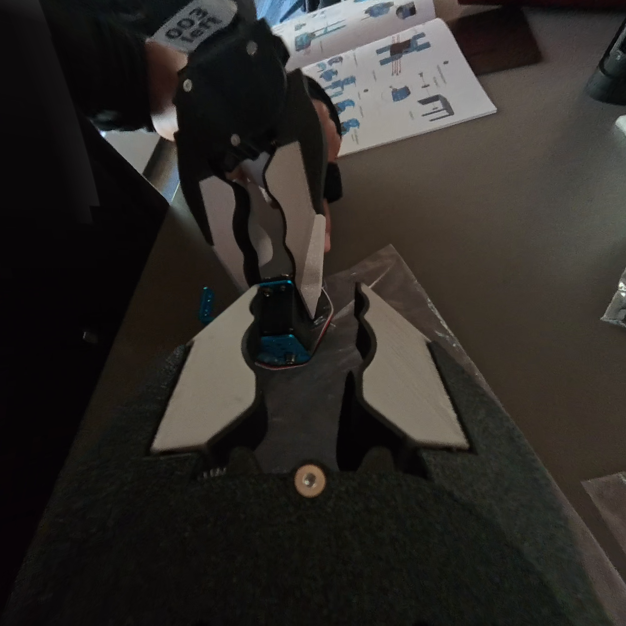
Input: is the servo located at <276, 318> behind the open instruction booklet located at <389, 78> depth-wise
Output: no
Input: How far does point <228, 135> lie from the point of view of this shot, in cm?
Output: Maybe 15.1 cm.
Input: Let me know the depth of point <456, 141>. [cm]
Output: Point <456, 141> sits about 24.7 cm away.
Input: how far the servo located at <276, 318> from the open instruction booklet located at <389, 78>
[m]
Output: Roughly 0.343 m in a straight line.
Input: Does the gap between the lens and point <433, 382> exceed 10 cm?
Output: no
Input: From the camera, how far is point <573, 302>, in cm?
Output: Roughly 16.4 cm.
